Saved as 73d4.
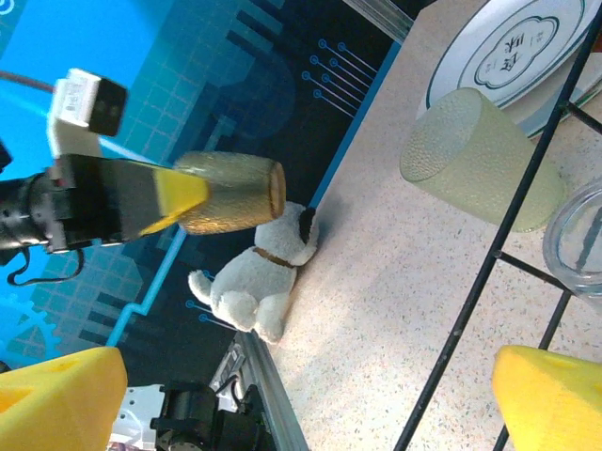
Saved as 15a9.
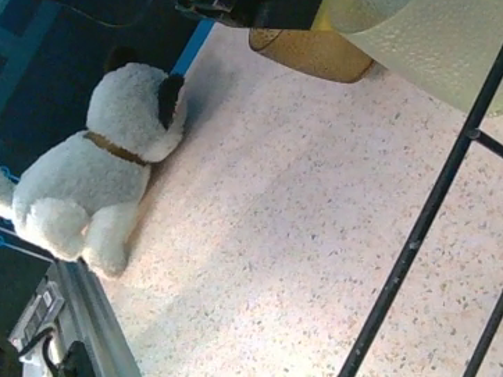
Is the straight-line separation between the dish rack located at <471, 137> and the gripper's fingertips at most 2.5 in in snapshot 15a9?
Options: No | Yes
No
